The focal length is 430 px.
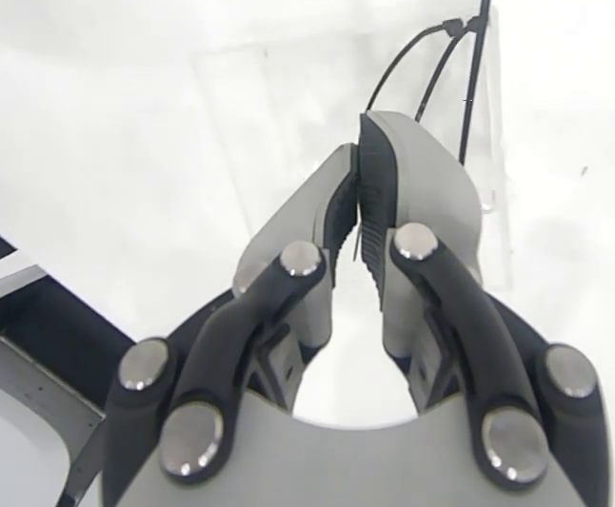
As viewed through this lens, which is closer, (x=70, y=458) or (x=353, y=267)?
(x=353, y=267)

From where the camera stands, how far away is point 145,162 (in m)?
0.215

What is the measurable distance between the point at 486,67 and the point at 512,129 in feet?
0.086

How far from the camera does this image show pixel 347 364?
256mm

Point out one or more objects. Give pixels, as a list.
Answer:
- zip tie (447, 29)

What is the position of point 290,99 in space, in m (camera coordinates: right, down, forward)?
(-0.007, -0.064, 0.167)

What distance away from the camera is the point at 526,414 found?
0.216 feet

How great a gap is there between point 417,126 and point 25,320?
2.160 ft

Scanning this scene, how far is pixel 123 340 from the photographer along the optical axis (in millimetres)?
657

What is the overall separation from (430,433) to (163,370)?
44 mm

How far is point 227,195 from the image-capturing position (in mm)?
210

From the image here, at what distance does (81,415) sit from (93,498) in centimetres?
25.6

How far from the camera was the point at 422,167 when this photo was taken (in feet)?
0.309

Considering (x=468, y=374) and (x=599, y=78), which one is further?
(x=599, y=78)

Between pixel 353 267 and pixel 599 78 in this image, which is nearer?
pixel 599 78

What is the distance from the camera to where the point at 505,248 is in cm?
17.8

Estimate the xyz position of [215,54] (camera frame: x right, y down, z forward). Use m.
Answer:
(-0.038, -0.082, 0.165)

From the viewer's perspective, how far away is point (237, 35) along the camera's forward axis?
0.157 metres
